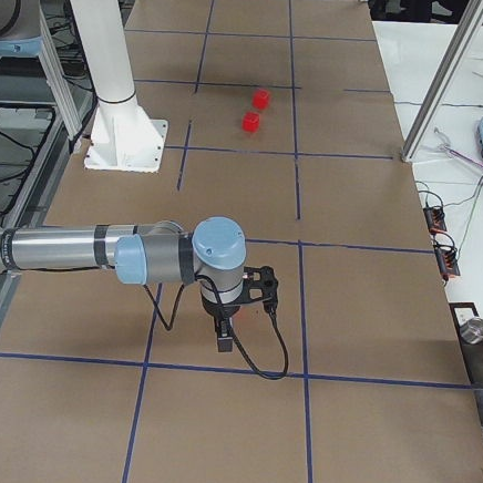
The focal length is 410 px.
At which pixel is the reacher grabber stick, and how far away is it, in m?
(448, 146), 1.648 m
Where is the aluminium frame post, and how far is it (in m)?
(470, 20), 1.044 m
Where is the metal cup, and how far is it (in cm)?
(472, 331), 108.5 cm
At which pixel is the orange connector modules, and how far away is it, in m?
(445, 255), 1.292 m
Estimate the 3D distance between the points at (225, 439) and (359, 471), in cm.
29.8
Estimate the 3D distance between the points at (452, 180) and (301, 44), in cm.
92.1
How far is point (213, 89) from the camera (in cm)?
169.5
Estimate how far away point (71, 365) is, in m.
1.025
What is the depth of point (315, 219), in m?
1.298
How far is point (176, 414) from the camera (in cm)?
95.6
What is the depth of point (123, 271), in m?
0.600
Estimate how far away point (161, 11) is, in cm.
206.5
